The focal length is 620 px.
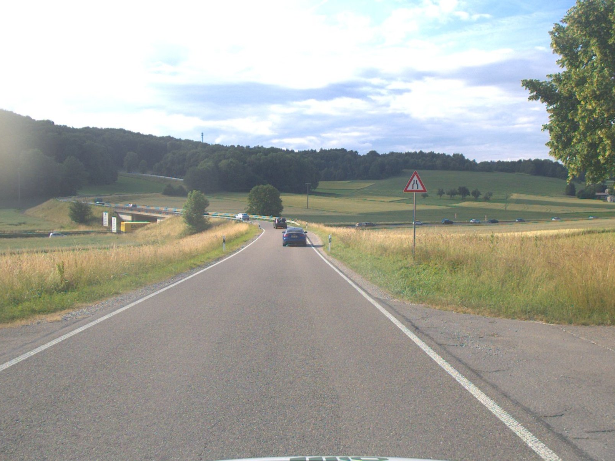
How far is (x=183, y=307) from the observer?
39.7ft

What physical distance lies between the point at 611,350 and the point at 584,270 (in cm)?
341

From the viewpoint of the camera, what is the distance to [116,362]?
7135mm

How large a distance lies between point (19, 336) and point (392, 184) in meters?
15.1

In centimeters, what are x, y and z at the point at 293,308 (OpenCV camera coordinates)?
(-27, 143, 1186)

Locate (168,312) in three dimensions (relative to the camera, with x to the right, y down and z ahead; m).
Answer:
(-2.55, 1.43, 11.40)

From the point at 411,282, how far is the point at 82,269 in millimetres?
9252

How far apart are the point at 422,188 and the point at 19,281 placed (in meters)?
13.5

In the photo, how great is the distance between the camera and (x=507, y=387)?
6.17 meters

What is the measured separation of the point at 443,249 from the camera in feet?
62.8

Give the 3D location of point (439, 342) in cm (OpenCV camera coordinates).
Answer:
(180, 146, 848)

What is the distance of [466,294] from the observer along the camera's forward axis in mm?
12883

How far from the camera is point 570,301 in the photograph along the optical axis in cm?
1105

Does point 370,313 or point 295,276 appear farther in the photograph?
point 295,276

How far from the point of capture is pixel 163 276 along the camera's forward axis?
19.7m

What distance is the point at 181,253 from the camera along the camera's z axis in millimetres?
30328

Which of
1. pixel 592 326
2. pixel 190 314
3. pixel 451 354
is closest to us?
pixel 451 354

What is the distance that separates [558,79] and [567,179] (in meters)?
3.05

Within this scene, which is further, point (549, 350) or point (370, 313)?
point (370, 313)

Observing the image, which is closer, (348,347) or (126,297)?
(348,347)

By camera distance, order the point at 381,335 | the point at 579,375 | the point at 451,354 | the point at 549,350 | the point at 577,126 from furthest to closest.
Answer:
the point at 577,126, the point at 381,335, the point at 549,350, the point at 451,354, the point at 579,375

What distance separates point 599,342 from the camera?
8.75 metres

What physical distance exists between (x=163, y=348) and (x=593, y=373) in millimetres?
5101
